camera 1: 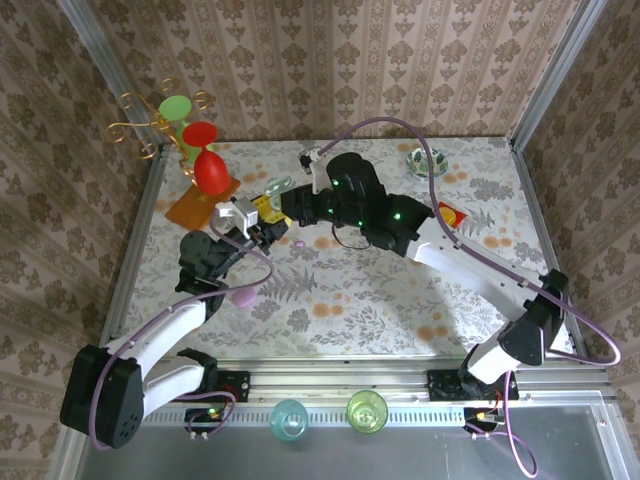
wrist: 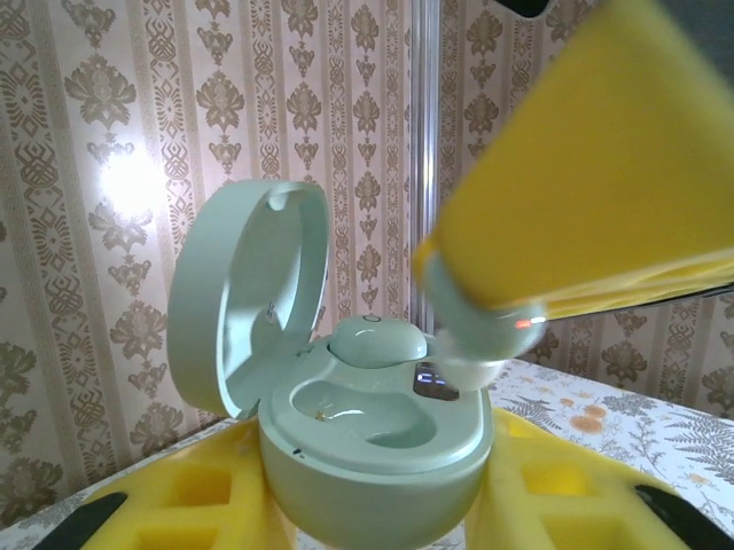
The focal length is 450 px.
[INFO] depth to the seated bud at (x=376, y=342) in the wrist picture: 9.3cm.
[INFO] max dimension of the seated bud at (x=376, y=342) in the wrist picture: 2.1cm.
